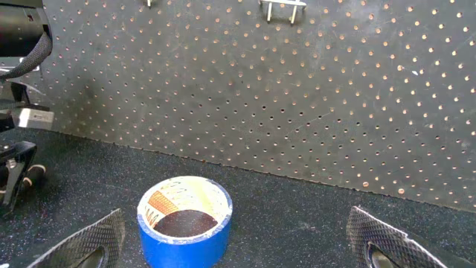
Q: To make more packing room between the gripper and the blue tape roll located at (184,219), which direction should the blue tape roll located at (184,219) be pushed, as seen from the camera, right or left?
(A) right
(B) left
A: (B) left
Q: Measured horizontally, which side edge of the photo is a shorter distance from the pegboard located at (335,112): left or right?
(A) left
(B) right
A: (B) right
